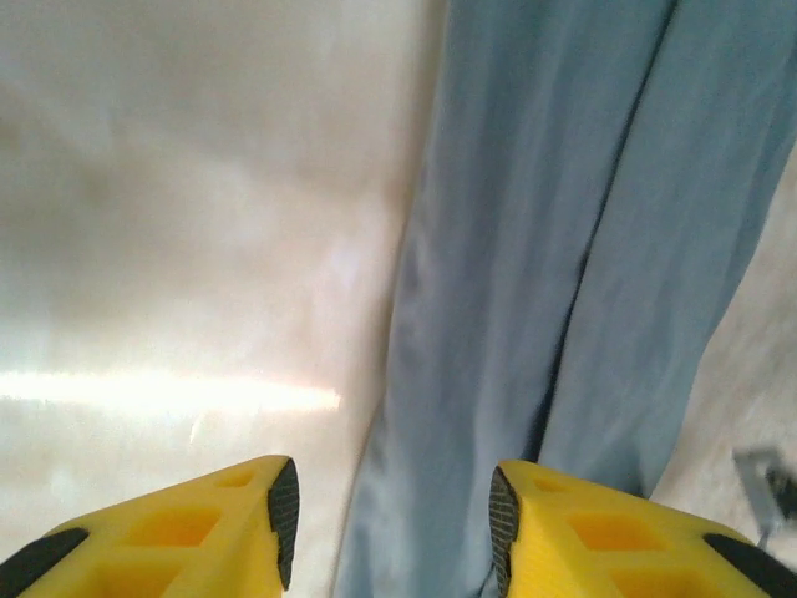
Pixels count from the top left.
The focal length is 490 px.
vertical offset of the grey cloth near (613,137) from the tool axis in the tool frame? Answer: 4.7 cm up
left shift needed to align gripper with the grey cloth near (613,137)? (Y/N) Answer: N
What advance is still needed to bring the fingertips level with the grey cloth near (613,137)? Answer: 12.6 cm
